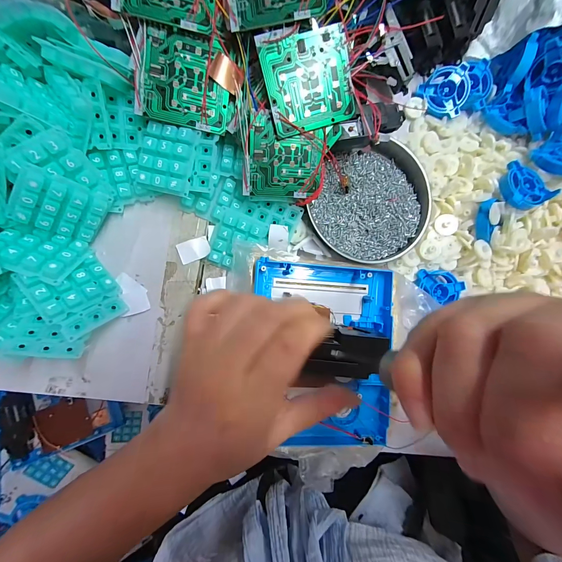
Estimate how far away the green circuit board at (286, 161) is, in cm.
25.5
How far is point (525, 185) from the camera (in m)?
0.28
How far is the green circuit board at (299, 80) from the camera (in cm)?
22.9
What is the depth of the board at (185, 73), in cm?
22.7
